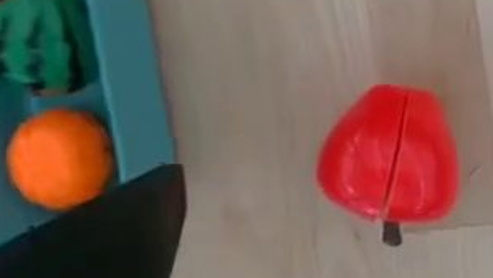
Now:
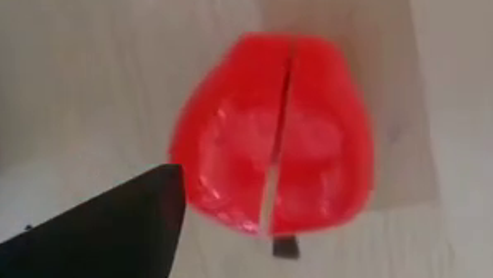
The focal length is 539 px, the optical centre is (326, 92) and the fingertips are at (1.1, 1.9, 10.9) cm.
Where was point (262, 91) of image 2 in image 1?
[384, 124]
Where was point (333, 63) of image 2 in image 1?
[433, 107]
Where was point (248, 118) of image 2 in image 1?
[373, 141]
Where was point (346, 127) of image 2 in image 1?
[439, 152]
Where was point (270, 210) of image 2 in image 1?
[386, 203]
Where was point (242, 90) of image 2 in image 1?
[371, 122]
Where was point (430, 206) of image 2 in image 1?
out of view
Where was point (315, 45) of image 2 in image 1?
[422, 94]
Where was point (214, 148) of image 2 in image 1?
[350, 160]
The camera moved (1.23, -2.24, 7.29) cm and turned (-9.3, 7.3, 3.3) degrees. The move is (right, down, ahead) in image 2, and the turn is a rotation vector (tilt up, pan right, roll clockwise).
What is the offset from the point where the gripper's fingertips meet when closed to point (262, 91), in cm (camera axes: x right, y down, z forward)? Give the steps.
In image 1: (384, 124)
Lens distortion: small
With the camera's turn undone = (384, 124) rotated by (9.3, -7.3, -3.3) degrees = (314, 35)
Shift in y = 35 - 91 = -56 px
Pixels from centre = 35 - 92 = -57 px
Depth = (focal length * move down - pixels from centre * move ahead) / shift = (539 * (-2.24) - (-57) * 7.29) / (-56) = (-1207.36 - (-415.53)) / (-56) = -791.83 / (-56) = 14.1 cm
Right of the camera = (x - centre x) * depth / focal length = (262 - 326) * 14.1 / 539 = -1.7 cm
Down from the camera = (y - centre y) * depth / focal length = (91 - 92) * 14.1 / 539 = 0.0 cm
Offset = (right, down, depth) - fingertips = (-1.7, 0.0, 14.1) - (1.1, 1.9, 10.9) = (-2.8, -1.9, 3.2) cm
Between the fingers? no
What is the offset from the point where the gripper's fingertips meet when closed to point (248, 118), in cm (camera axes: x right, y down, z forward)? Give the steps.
In image 1: (373, 141)
Lens distortion: small
With the camera's turn undone = (373, 141) rotated by (9.3, -7.3, -3.3) degrees = (304, 52)
Shift in y = 52 - 118 = -66 px
Pixels from centre = 52 - 92 = -40 px
Depth = (focal length * move down - pixels from centre * move ahead) / shift = (539 * (-2.24) - (-40) * 7.29) / (-66) = (-1207.36 - (-291.6)) / (-66) = -915.76 / (-66) = 13.9 cm
Right of the camera = (x - centre x) * depth / focal length = (248 - 326) * 13.9 / 539 = -2.0 cm
Down from the camera = (y - centre y) * depth / focal length = (118 - 92) * 13.9 / 539 = 0.7 cm
Offset = (right, down, depth) - fingertips = (-2.0, 0.7, 13.9) - (1.1, 1.9, 10.9) = (-3.1, -1.2, 3.0) cm
Between the fingers? no
